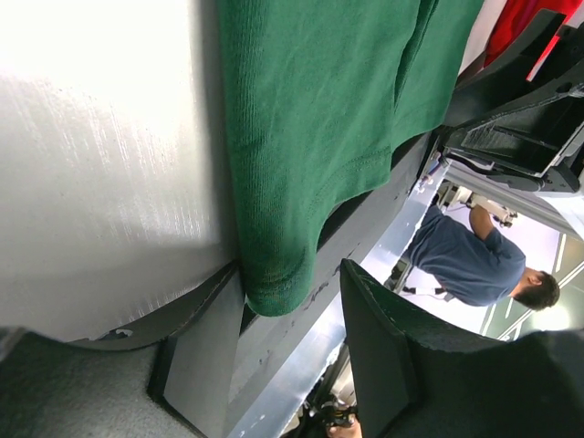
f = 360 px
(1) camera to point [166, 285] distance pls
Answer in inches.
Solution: 4.7 in
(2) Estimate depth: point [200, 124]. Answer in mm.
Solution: 93 mm
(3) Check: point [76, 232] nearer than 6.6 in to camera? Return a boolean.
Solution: true
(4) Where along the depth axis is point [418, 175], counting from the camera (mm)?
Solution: 425 mm
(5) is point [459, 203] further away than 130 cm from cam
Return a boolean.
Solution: true
